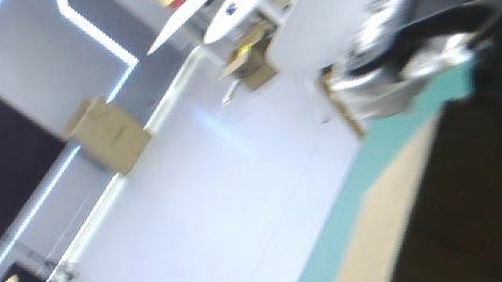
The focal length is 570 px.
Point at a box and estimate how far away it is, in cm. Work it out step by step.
Position in the image: (111, 135)
Edge pixels: (76, 113), (139, 155)
Size in the image = sqrt((139 - 76)^2 + (155 - 113)^2) = 76 px
Real size: about 59.3 cm
Depth = focal length * real size / size in the image = 570 * 59.3 / 76 = 444.8 cm
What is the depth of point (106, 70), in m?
4.654
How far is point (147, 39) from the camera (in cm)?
479.8
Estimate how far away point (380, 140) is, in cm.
78.4
